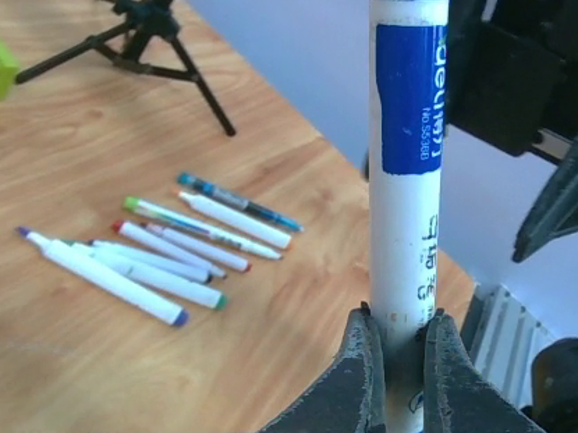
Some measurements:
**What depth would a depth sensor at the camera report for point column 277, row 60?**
0.778 m

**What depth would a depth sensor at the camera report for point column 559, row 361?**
0.428 m

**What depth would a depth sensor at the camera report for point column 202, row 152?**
0.567 m

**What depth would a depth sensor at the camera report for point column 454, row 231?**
0.749 m

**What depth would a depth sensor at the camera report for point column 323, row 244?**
0.582 m

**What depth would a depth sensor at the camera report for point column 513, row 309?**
0.732 m

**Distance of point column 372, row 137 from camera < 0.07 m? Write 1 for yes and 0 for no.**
0

